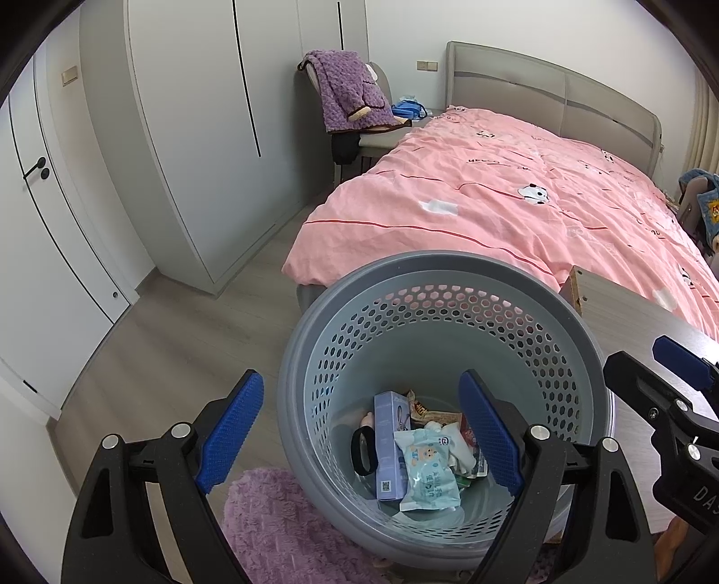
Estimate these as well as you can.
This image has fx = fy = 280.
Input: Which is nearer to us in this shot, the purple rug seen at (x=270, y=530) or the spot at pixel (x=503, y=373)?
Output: the purple rug seen at (x=270, y=530)
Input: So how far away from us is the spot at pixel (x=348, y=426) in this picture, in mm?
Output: Roughly 336 mm.
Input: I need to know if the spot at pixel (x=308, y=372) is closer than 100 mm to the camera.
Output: Nope.
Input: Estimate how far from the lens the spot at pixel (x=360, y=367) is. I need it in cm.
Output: 30.4 cm from the camera.
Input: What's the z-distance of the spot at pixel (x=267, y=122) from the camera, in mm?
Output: Around 1059 mm.
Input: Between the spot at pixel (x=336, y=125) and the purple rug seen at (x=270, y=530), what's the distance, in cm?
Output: Straight line: 140.3 cm.
